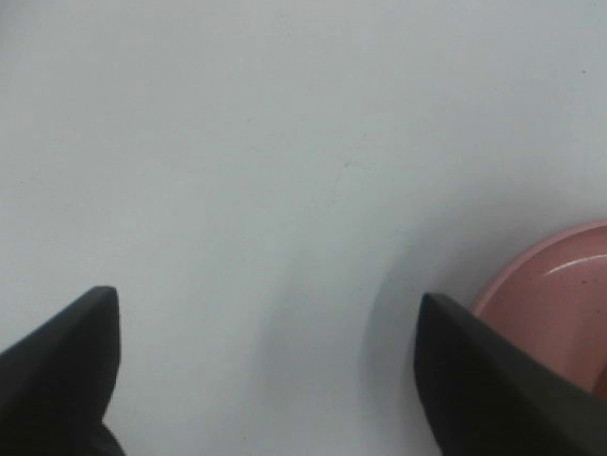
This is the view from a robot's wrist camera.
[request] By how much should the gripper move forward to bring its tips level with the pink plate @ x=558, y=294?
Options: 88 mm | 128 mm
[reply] 128 mm
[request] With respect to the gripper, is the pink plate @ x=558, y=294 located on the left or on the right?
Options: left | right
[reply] right
